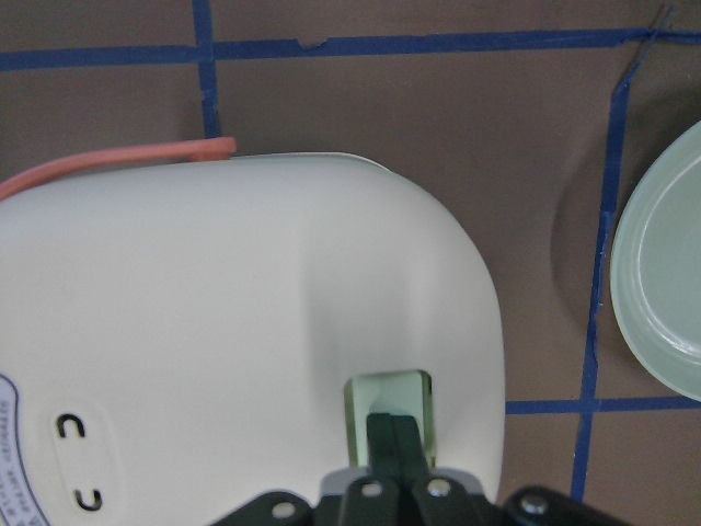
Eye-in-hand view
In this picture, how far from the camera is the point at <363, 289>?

15.0 centimetres

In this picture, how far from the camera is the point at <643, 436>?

35.8 centimetres

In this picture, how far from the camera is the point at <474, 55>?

29.4 centimetres

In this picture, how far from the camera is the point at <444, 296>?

15.4 centimetres

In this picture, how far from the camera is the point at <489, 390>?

16.4 centimetres

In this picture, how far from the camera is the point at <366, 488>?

11.4 centimetres

